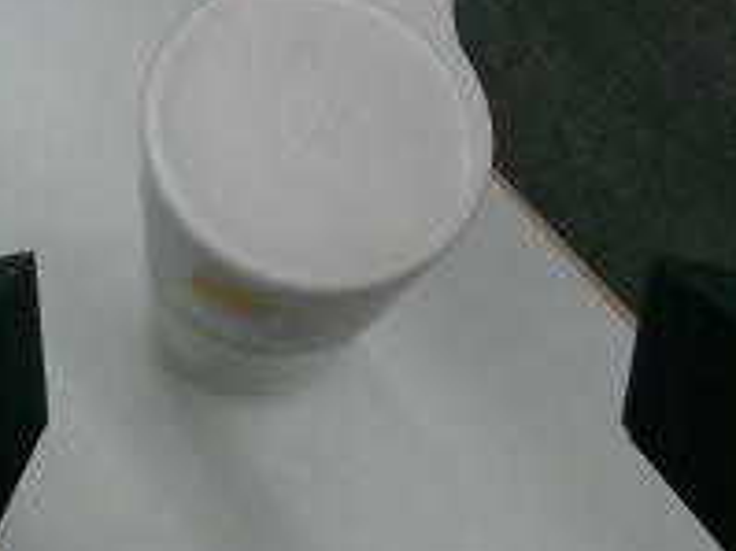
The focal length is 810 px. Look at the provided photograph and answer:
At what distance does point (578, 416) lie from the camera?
0.918ft

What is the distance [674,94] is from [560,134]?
252 millimetres

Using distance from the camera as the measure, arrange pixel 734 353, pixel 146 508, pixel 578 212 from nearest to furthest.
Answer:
pixel 734 353 → pixel 146 508 → pixel 578 212

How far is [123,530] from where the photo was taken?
229 mm

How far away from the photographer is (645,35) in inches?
58.60

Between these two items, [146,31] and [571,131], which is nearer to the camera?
[146,31]

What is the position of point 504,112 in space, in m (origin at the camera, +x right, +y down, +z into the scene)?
(0.220, -0.268, 1.352)

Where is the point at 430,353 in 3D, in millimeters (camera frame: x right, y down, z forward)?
(20, 25, 272)

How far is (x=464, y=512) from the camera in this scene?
0.850 feet

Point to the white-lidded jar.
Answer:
[308, 183]

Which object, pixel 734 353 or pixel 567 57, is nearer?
pixel 734 353

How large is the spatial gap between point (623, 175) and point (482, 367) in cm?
118.0

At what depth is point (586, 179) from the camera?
1355 mm

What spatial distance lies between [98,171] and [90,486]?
102 mm

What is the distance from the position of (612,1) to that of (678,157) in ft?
1.02

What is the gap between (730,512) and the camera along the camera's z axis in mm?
89

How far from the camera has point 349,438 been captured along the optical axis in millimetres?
256

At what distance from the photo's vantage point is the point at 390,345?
268 millimetres
